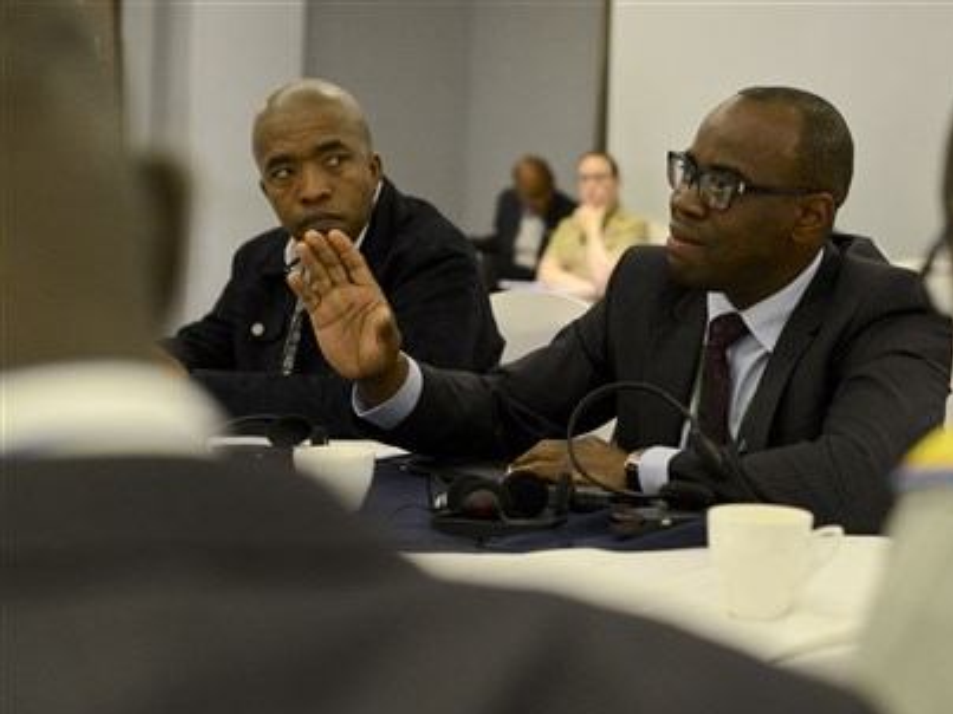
From the white coffee cup at [767, 556] to the spot at [232, 677] it is 2.9 feet.
The vector from the black headphone at [694, 440] to the dark suit jacket at [793, 412] has a length of 0.9 feet.
Measured from the camera, the farther of the man wearing eyeglasses at [653, 320] and the white coffee cup at [767, 556] is the man wearing eyeglasses.
Relative to the camera, the dark suit jacket at [793, 412] sits at a depth of 9.2 feet.
The distance from the camera to the black headphone at [694, 440] is 8.3 feet.
Seen from the camera, the black eyeglasses at [715, 183] lies at a depth of 9.6 feet.
The camera sees the spot at [313, 169] at a depth of 11.1 feet.
